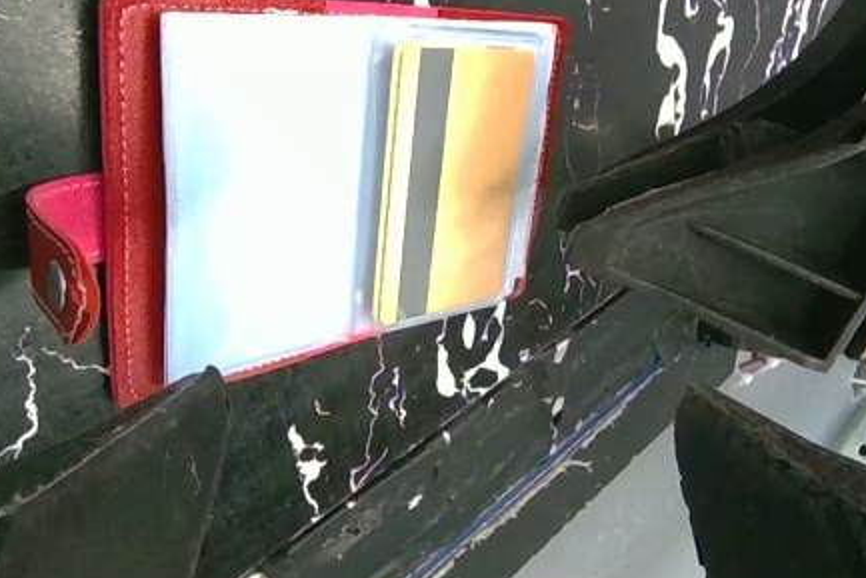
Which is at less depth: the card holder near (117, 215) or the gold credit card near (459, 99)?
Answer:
card holder
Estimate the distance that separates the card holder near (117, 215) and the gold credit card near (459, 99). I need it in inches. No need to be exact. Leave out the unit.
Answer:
4
